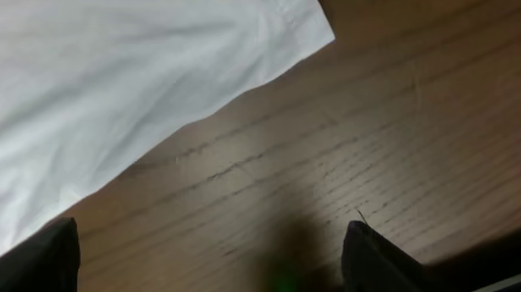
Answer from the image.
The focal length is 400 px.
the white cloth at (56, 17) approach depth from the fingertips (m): 0.152
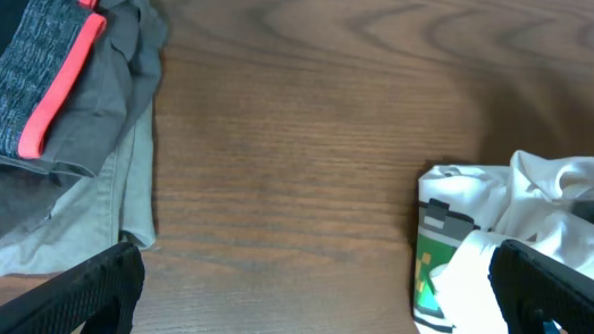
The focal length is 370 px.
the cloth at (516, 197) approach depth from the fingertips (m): 0.198
